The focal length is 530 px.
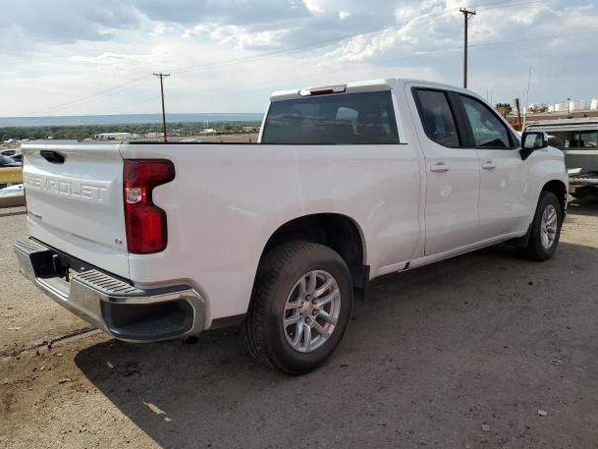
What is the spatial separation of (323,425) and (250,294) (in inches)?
32.7

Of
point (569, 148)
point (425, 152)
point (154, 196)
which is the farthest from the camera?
point (569, 148)

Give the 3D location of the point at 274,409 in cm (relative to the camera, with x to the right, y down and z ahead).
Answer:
(-14, 107, 308)

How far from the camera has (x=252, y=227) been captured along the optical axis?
2.99 m

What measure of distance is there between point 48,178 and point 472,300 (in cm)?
369

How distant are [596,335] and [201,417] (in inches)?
119

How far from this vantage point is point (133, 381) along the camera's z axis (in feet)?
11.3

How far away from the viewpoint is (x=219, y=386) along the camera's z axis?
3.36 meters

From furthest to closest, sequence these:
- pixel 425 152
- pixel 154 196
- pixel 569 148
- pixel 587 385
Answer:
pixel 569 148, pixel 425 152, pixel 587 385, pixel 154 196

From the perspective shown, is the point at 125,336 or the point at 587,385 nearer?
the point at 125,336

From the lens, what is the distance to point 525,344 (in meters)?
3.90

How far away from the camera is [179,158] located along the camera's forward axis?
265cm

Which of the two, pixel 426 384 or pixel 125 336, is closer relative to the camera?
pixel 125 336

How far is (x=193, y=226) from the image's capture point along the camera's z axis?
8.99 ft

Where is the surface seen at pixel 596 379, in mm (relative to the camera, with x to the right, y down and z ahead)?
(1890, 985, 3363)

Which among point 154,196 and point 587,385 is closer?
point 154,196

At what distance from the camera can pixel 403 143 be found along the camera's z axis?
13.4 ft

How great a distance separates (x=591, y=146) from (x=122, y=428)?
10.6 meters

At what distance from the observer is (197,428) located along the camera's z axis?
2.90 meters

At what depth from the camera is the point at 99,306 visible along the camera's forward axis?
8.93ft

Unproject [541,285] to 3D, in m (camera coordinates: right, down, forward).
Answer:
(2.44, 0.61, 5.33)

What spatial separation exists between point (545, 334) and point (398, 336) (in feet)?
3.72

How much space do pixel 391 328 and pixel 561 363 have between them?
1.24 metres
